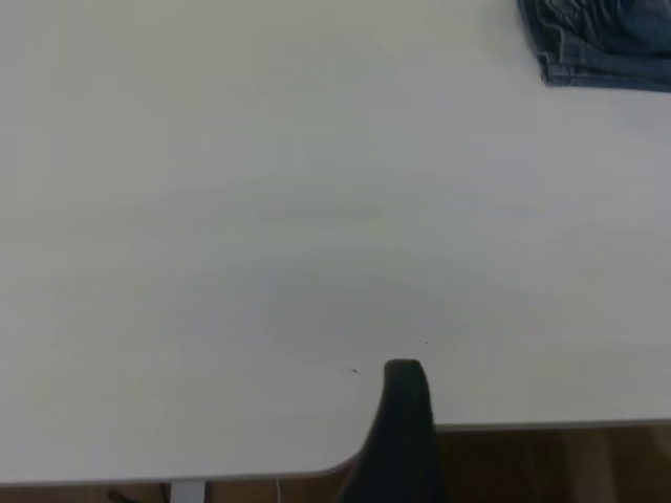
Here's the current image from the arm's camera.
**Question:** Pixel (407, 337): more than 30 cm from the lens or not? Yes or no?
**Answer:** Yes

**Question:** From the viewpoint of this shot, is pixel (432, 47) under 35 cm away? Yes or no?
**Answer:** No

**Question:** Find the depth of pixel (91, 231). Roughly is fine.
**Answer:** About 43 cm

**Question:** Please tell me the depth of pixel (322, 130) as seen from the camera. Roughly is fine.
**Answer:** About 46 cm

**Question:** How far is pixel (410, 329) from where the picture was taken? Roughly is fine.
**Answer:** About 40 cm

**Question:** What's the z-distance of pixel (11, 294) from the camera? Roughly is fine.
**Answer:** About 41 cm

**Question:** What's the as-the-crow-flies distance from pixel (432, 47) to pixel (322, 130)? Roughly is fine.
**Answer:** About 12 cm

**Question:** Estimate, in the real 3D scene, the distance from pixel (407, 337) to pixel (91, 231). Roughly is fine.
**Answer:** About 22 cm

